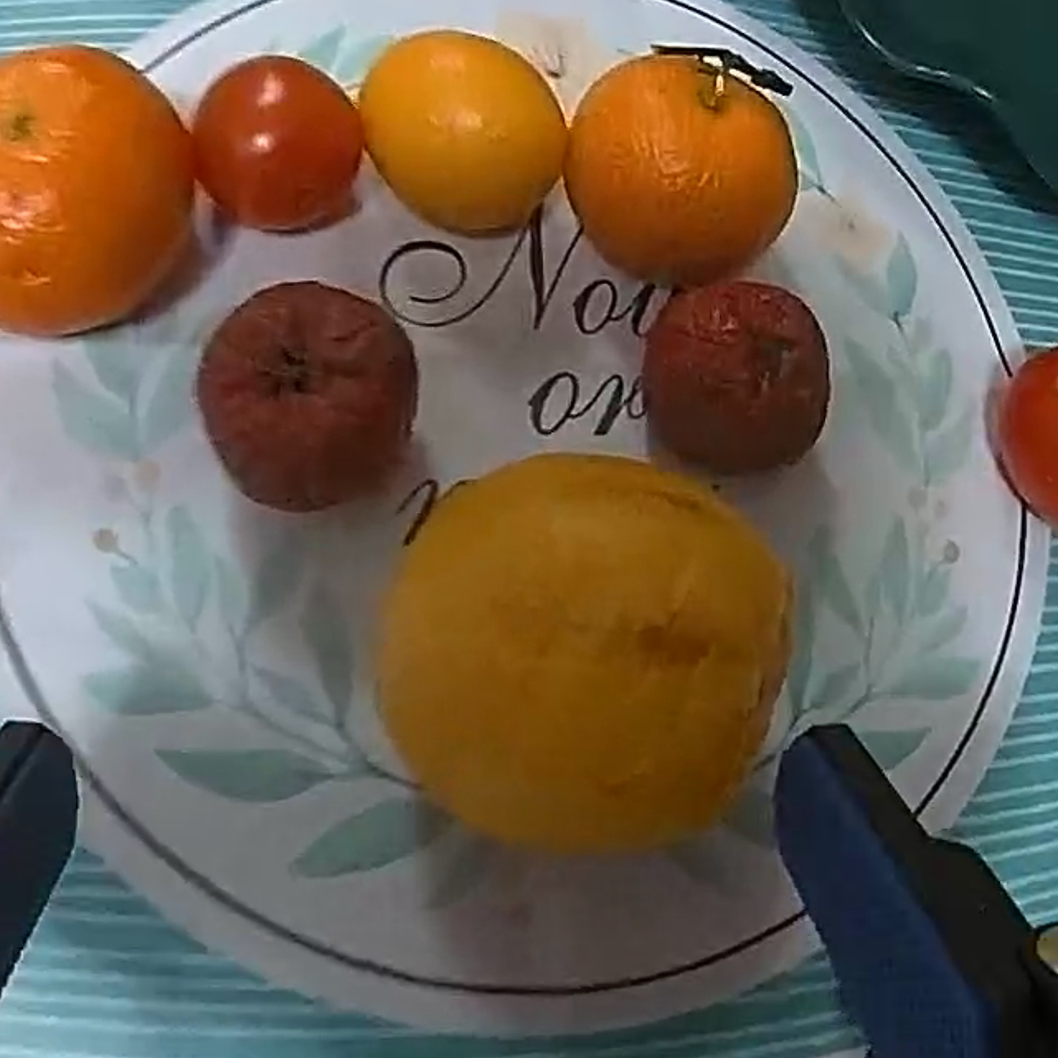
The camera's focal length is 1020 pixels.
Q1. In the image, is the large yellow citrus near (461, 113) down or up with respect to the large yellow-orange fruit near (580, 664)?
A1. up

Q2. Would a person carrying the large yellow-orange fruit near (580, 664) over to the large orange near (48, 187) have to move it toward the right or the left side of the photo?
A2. left

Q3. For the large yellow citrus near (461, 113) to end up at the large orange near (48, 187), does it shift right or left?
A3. left

